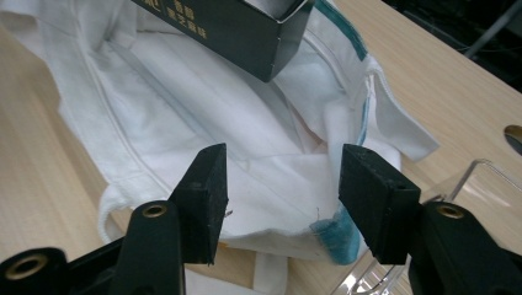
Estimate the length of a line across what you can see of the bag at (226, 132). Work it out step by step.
Physical span ≈ 24.9 cm
Endpoints: (74, 132), (426, 132)
Apparent span = 426 - 74 = 352 px
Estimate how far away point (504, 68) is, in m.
1.420
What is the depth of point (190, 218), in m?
0.072
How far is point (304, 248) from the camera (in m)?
0.131
